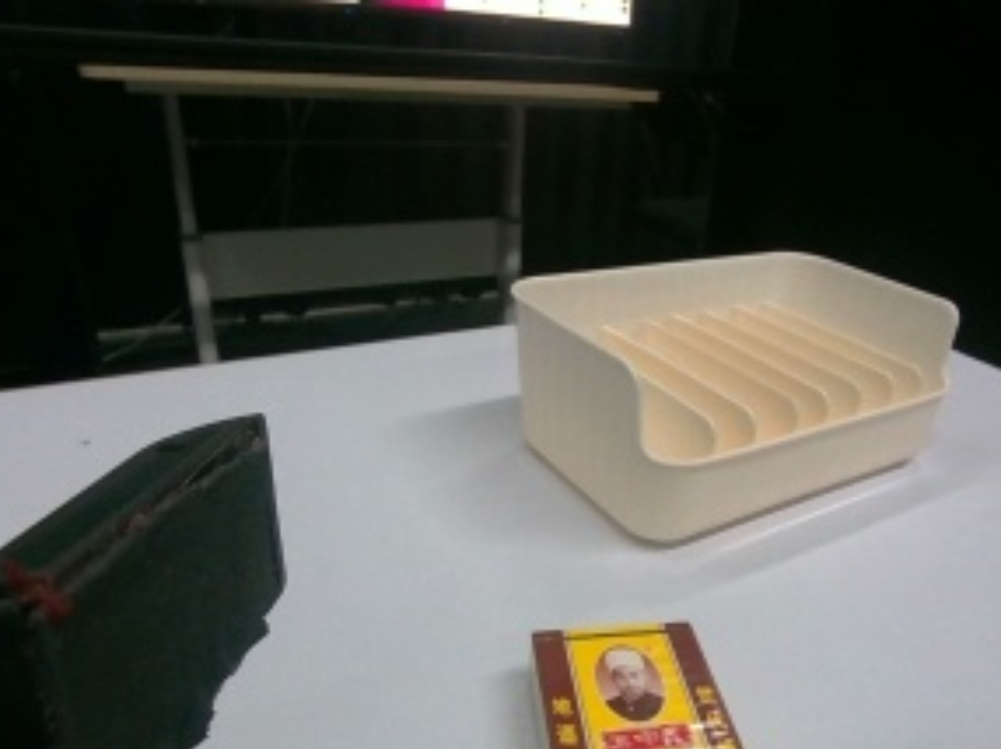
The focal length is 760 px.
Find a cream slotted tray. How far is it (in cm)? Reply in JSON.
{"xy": [733, 376], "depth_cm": 40.1}
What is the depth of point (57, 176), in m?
1.460
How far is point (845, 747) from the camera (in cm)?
26.4
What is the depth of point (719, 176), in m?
1.608
